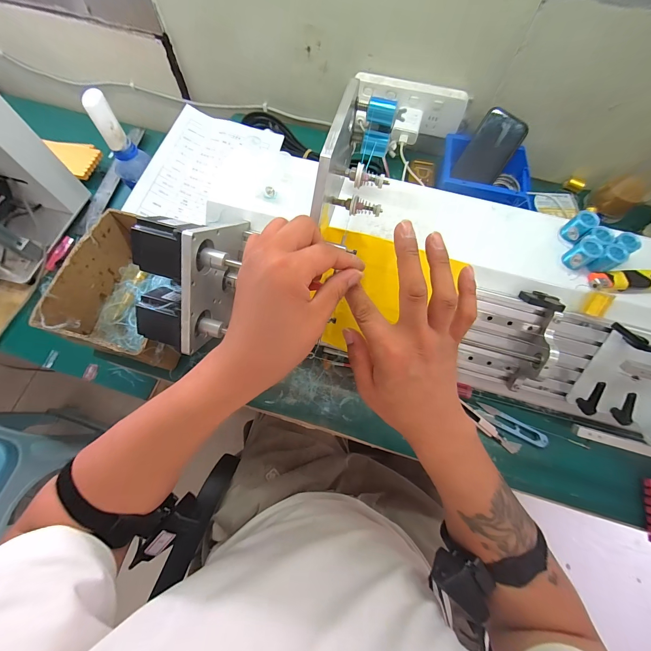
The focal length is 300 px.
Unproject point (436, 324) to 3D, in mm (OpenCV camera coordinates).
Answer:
(99, -1, 265)

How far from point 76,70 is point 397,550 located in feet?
4.029

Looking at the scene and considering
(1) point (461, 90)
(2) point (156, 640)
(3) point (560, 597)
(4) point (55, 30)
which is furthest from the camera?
(4) point (55, 30)

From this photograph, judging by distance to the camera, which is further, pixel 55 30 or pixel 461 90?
pixel 55 30

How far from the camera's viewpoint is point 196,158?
571mm

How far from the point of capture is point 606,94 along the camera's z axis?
1.505 feet

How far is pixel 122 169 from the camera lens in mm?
528

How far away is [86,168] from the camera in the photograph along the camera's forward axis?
64.2cm

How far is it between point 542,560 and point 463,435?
14.0 cm

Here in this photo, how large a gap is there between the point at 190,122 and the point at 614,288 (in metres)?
0.722

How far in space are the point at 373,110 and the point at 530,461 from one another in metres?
0.490

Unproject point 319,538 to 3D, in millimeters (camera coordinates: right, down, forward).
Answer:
(-7, 246, 345)

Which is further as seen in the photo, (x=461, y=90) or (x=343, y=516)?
(x=461, y=90)

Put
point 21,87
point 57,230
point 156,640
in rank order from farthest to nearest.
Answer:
point 21,87
point 57,230
point 156,640

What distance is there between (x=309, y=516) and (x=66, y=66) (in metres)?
1.154

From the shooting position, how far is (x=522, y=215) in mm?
399

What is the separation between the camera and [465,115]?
52.8 centimetres

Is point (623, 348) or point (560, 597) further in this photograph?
point (623, 348)

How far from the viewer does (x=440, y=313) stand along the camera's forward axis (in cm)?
26.1

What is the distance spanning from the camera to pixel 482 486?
0.284 m

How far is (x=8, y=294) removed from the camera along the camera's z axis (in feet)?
1.885

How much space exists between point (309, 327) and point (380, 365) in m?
0.080

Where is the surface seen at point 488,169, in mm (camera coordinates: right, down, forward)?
(283, -272, 521)
